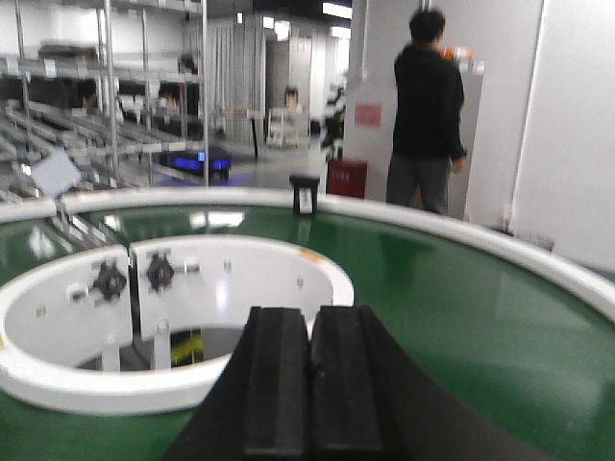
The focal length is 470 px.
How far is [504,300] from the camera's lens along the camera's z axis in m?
0.979

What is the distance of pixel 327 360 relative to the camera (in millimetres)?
96

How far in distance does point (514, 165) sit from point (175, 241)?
103.36 inches

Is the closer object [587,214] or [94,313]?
[94,313]

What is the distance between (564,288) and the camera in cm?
105.1

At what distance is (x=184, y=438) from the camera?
0.248 ft

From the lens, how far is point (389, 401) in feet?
0.274

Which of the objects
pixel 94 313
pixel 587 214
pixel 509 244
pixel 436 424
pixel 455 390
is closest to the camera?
pixel 436 424

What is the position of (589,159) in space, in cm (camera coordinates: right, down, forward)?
(167.2, -33.0, 285.1)

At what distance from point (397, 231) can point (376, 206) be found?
7.78 inches

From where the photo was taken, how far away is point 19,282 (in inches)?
34.17

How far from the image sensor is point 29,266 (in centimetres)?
104.3

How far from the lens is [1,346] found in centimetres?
66.9

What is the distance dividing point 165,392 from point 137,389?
0.034m

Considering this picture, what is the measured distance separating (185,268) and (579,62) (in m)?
2.749

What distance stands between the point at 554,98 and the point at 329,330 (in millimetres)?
3300

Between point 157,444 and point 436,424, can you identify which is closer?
point 436,424

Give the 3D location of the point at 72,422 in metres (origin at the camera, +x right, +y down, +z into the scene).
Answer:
(-0.285, 0.251, 0.581)

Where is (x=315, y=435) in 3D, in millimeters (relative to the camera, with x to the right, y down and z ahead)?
(1, 36, 78)

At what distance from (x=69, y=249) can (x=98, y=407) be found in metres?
0.662

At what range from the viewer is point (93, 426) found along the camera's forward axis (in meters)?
0.576

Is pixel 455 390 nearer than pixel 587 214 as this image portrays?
Yes

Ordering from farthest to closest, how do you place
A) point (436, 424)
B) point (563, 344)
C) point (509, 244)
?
point (509, 244) → point (563, 344) → point (436, 424)
